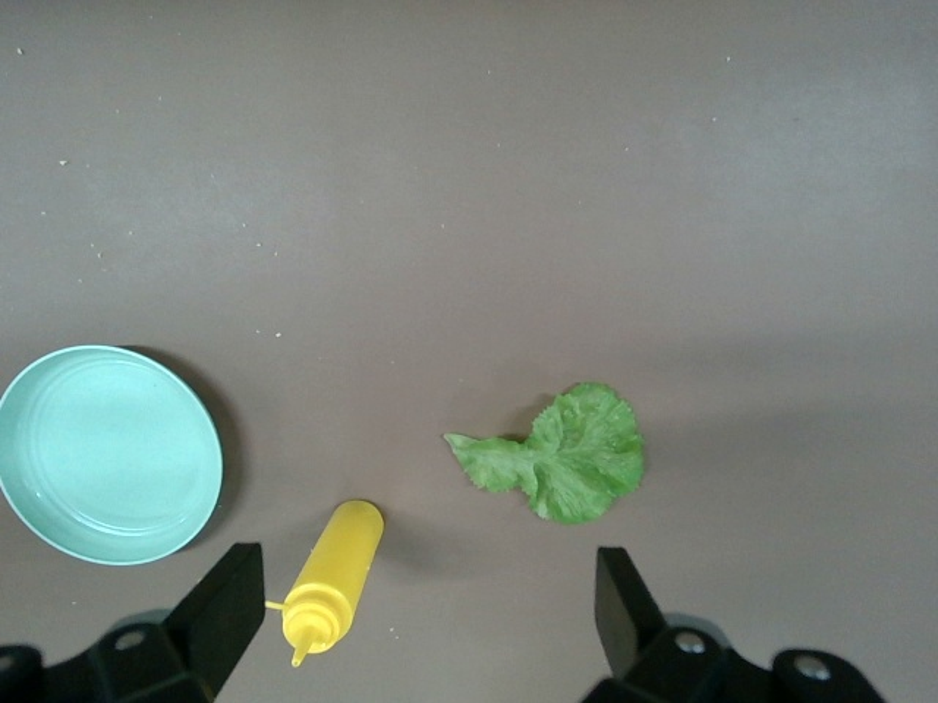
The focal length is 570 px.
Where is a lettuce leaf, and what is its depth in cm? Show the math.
Position in the image: (564, 454)
Edge pixels: (484, 490), (639, 432)
Apparent span = √((639 - 484)² + (490 - 432)²) = 165 px
Actual span ≈ 14.5 cm
Depth = focal length × actual span / apparent span = 570 × 14.5 / 165 = 50.1 cm
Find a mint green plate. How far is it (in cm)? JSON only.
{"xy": [106, 454], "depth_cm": 50.4}
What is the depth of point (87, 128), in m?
0.461
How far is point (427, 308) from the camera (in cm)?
48.2
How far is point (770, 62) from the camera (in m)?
0.443
